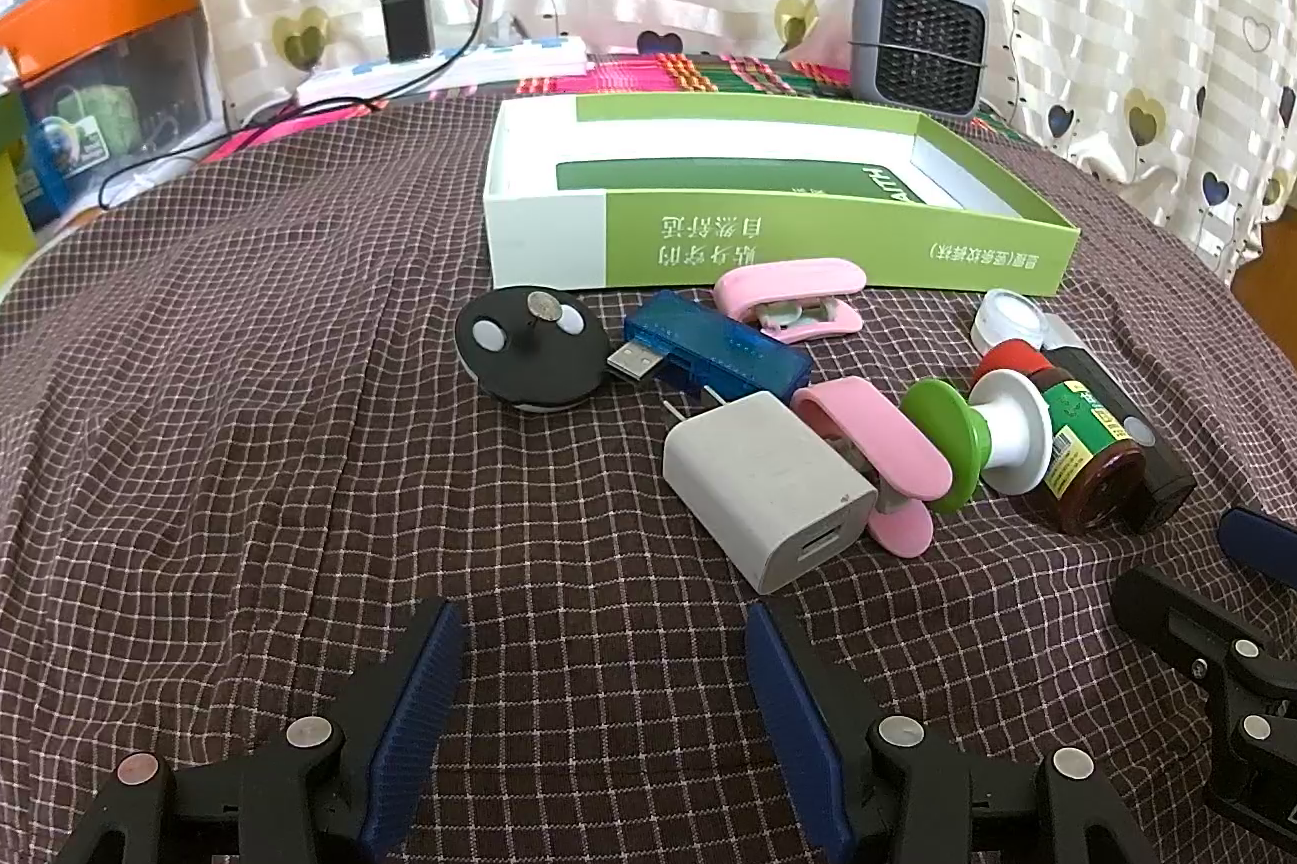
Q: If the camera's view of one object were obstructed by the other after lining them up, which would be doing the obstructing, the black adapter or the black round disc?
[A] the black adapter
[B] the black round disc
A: [B] the black round disc
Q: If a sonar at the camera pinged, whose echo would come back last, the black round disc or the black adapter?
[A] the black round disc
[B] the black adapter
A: [B] the black adapter
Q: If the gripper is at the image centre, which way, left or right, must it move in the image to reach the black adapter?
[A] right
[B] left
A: [B] left
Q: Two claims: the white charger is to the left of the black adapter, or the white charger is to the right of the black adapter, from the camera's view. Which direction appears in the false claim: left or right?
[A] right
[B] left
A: [B] left
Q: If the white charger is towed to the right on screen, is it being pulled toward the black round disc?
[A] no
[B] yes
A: [A] no
